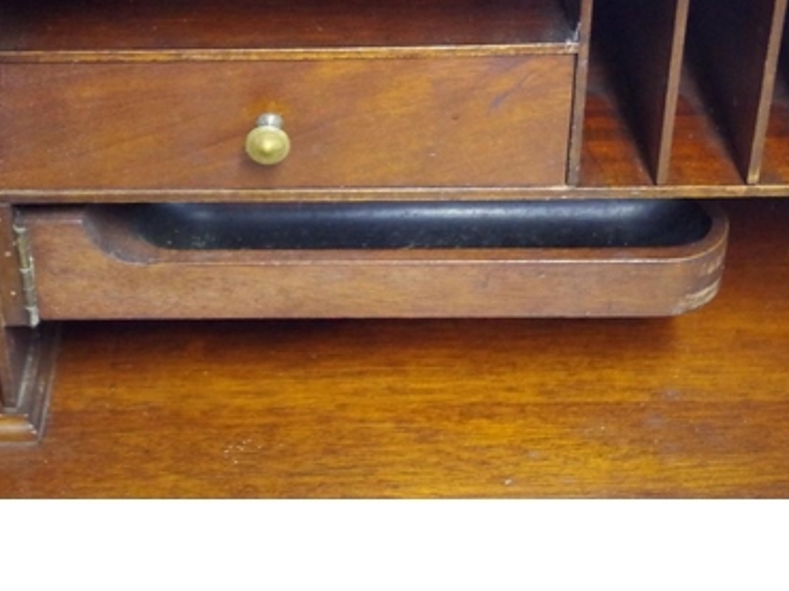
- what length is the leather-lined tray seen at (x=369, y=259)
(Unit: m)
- 0.263 metres
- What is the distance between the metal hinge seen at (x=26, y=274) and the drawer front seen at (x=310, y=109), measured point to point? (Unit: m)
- 0.129 metres
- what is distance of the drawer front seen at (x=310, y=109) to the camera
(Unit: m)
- 0.882 metres
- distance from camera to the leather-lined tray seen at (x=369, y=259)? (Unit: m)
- 0.927 metres
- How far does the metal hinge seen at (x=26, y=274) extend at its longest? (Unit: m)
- 0.039 metres
